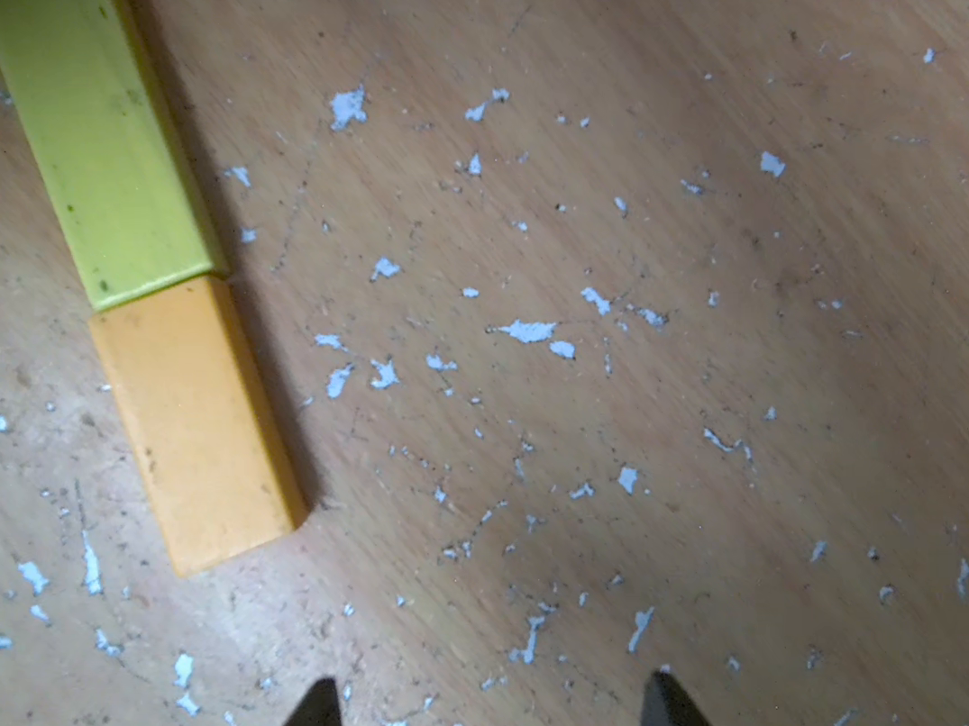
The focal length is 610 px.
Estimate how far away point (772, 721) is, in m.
0.165
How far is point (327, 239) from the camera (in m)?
0.157
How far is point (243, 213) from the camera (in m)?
0.156
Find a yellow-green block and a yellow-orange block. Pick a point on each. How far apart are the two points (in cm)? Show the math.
Yellow-green block: pixel (73, 59), depth ≈ 14.0 cm
Yellow-orange block: pixel (169, 340), depth ≈ 13.9 cm
Offset in the image plane ≈ 6.5 cm
Depth offset = 14.0 - 13.9 = 0.1 cm
Distance = sqrt(offset in the image plane^2 + depth offset^2) = sqrt(6.5^2 + 0.1^2) = 6.5 cm
